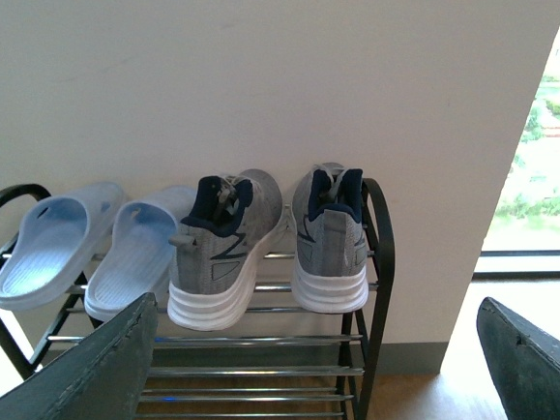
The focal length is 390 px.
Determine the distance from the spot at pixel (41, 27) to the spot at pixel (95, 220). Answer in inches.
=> About 9.7 inches.
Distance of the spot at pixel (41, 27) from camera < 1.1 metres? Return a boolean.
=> True
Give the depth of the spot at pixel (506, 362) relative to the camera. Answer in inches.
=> About 3.3 inches.
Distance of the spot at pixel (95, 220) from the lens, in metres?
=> About 0.469 metres.
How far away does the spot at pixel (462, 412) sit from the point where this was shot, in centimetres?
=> About 82.9 centimetres.
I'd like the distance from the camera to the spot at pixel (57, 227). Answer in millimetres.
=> About 465 millimetres.
